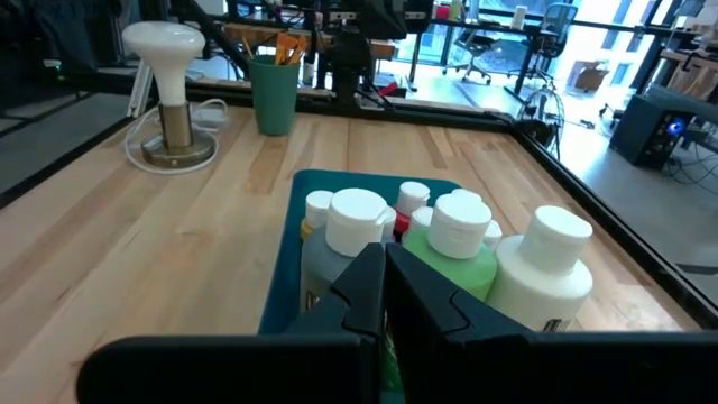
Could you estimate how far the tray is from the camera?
approx. 401 millimetres
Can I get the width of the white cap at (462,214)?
approx. 25 millimetres
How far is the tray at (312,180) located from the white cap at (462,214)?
approx. 251 millimetres
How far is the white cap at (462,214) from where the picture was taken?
approx. 172 millimetres
